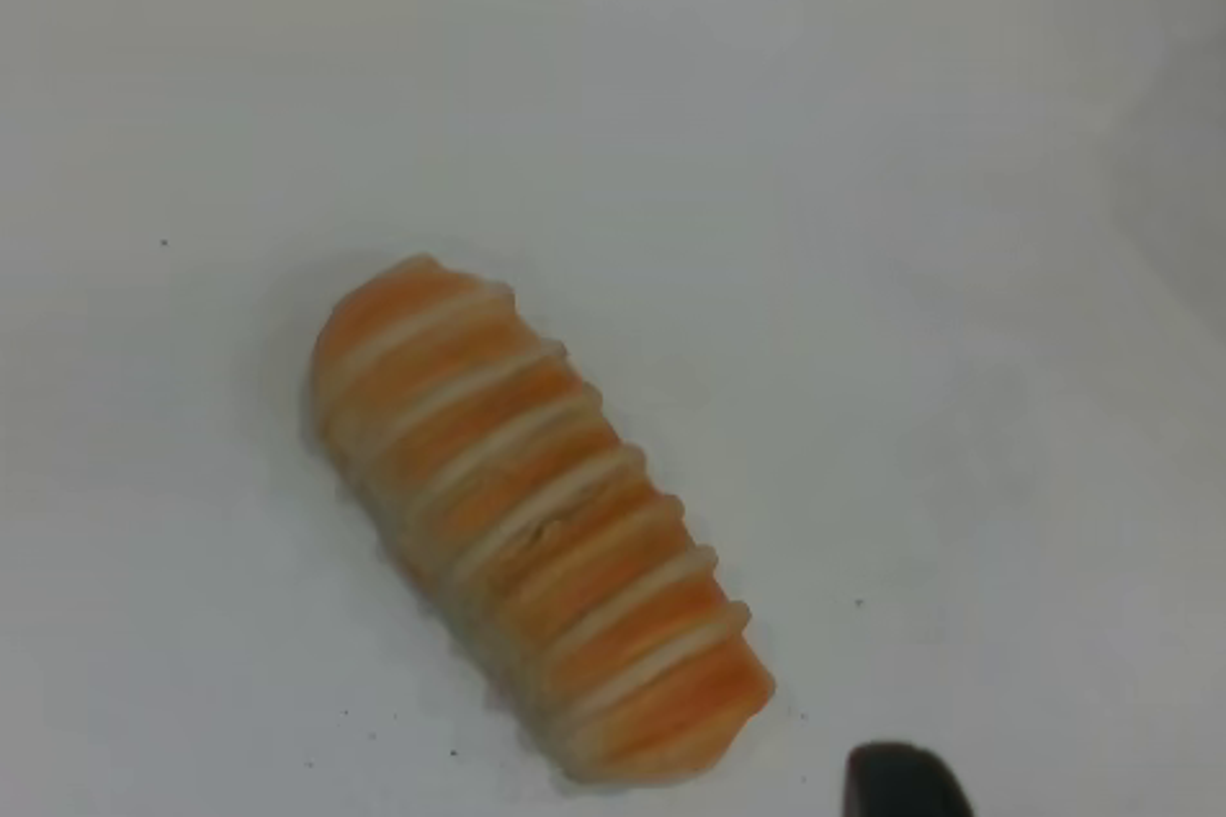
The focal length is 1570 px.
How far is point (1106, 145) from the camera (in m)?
0.42
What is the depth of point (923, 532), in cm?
36.8
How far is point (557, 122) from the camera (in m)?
0.39
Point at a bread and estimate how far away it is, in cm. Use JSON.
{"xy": [529, 516], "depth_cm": 30.6}
